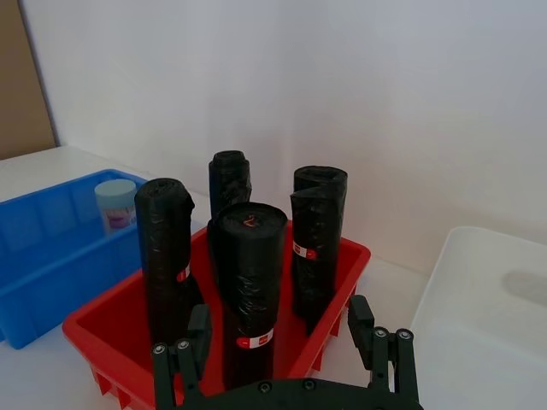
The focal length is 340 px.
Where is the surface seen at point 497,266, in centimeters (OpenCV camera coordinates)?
(21.4, 5.9, 31.7)

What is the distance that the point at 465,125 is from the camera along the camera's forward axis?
0.352 metres

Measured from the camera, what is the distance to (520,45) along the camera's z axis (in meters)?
0.305

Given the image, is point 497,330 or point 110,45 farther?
point 110,45

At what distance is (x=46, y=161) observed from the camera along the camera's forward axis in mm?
697

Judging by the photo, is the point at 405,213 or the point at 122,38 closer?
the point at 405,213

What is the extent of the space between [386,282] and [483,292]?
0.374ft

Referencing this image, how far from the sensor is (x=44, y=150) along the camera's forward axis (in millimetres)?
741

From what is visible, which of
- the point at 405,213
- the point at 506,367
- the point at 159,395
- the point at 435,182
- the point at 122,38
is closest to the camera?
the point at 159,395

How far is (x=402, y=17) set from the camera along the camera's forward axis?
34.5 centimetres

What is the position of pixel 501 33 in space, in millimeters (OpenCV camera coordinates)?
(212, -159, 308)

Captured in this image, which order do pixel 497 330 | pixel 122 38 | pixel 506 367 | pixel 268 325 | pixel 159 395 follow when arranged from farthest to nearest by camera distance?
1. pixel 122 38
2. pixel 497 330
3. pixel 506 367
4. pixel 268 325
5. pixel 159 395

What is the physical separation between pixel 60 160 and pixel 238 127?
0.440 meters

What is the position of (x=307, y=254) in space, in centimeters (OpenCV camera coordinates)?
(3.3, 4.6, 31.4)

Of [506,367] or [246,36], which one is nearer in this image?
[506,367]

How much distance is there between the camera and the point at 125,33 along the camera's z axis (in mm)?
555

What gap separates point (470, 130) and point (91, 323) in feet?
1.315

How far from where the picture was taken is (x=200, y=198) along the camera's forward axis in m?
0.595

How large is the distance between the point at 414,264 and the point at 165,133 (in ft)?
1.502

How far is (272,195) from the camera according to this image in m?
0.526

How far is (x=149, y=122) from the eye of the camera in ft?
1.999

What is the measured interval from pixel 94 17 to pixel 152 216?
523mm

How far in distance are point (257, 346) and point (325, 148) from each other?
0.283 m
